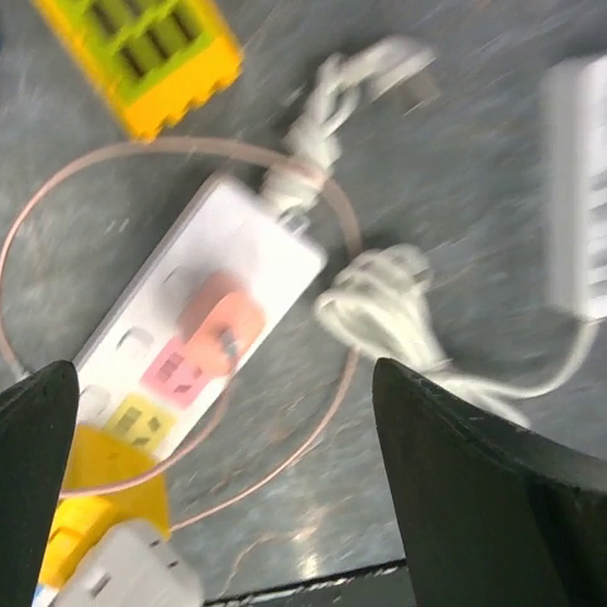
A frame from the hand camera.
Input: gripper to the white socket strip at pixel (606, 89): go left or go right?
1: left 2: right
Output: 2
